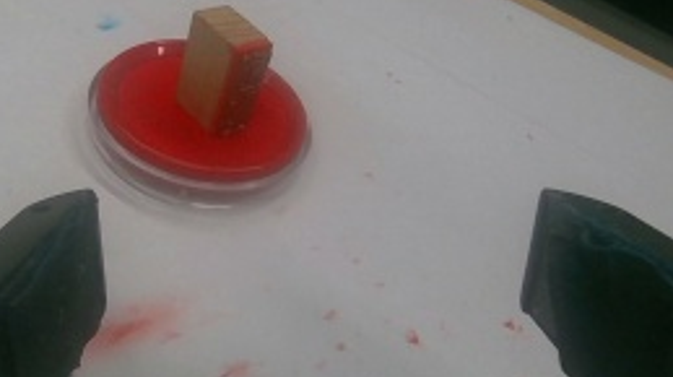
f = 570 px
If the image were rotated a full 360 degrees, which side would the small wooden block at <227, 61> be on, right or left?
Left.
Hooking the red ink dish at <196, 167> and towing it leftward across the picture would take it which way, away from the centre or toward the centre?
Away from the centre.
